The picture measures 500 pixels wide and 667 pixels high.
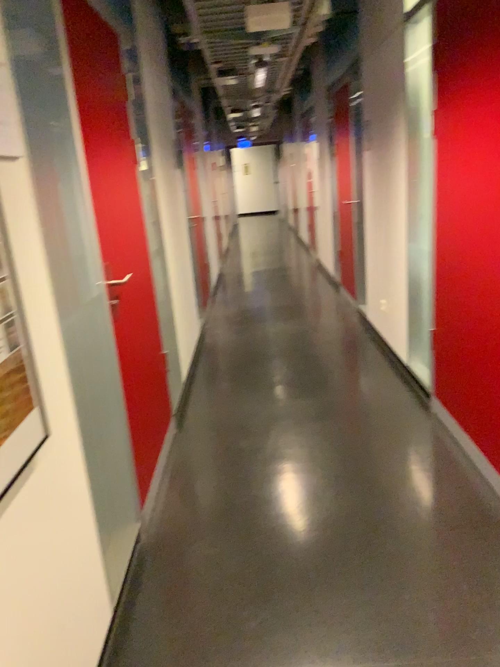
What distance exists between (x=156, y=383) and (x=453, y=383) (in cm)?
154

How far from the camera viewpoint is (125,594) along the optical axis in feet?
6.12

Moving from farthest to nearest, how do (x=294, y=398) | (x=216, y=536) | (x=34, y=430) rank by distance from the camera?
(x=294, y=398)
(x=216, y=536)
(x=34, y=430)

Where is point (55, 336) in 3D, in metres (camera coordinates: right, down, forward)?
(-0.49, 0.03, 1.40)

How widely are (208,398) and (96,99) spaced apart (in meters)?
2.10

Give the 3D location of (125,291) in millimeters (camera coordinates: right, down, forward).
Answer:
(-491, -136, 2193)

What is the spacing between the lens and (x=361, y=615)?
1.78 m

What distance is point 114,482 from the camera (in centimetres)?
198

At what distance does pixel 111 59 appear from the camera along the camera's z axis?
2270mm

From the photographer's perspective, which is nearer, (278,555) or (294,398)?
(278,555)

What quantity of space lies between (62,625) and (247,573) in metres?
0.83

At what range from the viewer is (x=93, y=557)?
61.4 inches

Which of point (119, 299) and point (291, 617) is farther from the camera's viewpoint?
point (119, 299)

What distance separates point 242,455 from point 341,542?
0.84m

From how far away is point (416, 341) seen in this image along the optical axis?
11.5ft

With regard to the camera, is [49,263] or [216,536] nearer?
[49,263]

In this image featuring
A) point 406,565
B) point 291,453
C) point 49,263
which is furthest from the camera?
point 291,453

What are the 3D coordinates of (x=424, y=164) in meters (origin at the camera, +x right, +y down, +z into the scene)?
(0.98, -0.91, 3.10)

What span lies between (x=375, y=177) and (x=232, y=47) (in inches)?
63.3

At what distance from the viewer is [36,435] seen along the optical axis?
1.22 meters

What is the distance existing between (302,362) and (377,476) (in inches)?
64.2

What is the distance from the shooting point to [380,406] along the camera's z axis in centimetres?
328

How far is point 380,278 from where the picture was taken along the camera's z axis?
170 inches
